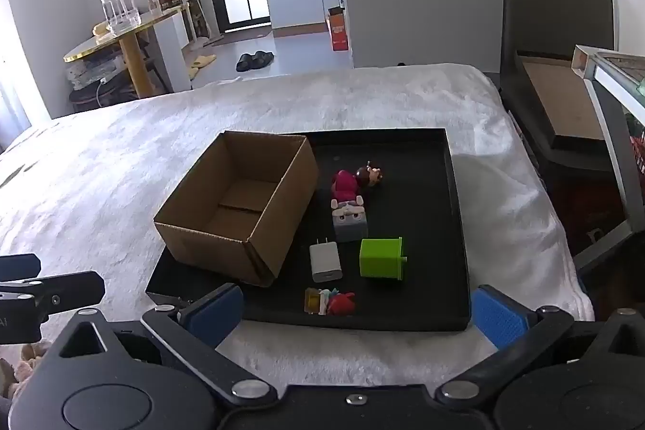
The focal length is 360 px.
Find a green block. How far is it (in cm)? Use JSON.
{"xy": [382, 260], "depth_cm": 38.0}
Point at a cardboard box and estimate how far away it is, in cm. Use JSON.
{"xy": [231, 219], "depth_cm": 49.0}
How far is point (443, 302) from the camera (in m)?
0.372
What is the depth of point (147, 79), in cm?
117.9
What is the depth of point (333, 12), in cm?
215.1
